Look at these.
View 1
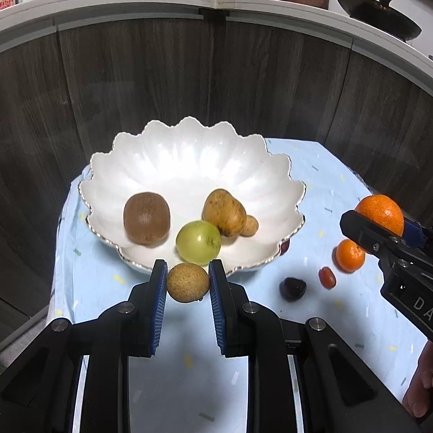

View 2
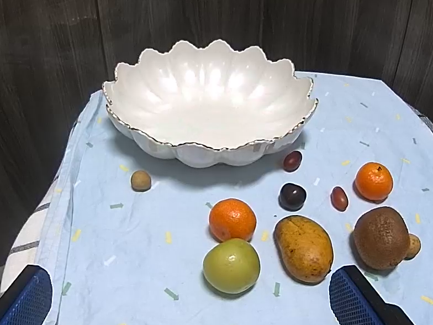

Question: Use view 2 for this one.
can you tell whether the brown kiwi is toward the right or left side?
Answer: right

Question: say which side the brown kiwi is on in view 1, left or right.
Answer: left

